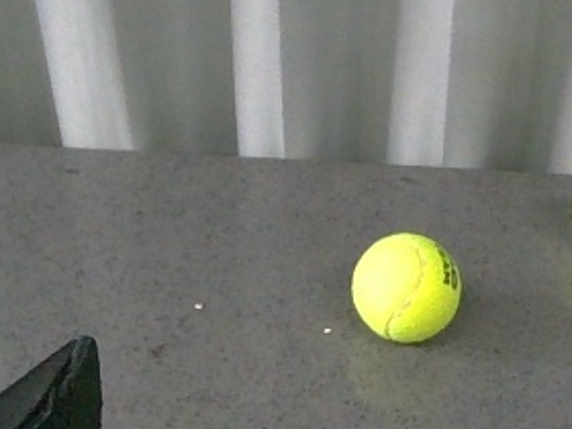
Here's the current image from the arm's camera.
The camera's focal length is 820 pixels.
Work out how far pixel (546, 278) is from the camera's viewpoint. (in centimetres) ~56 cm
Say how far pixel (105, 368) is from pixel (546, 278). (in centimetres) ~30 cm
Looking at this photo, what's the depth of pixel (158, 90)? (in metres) ~0.70 m
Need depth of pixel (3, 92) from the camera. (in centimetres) ~73 cm
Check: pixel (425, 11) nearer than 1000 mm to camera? Yes
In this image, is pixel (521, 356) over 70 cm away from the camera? No
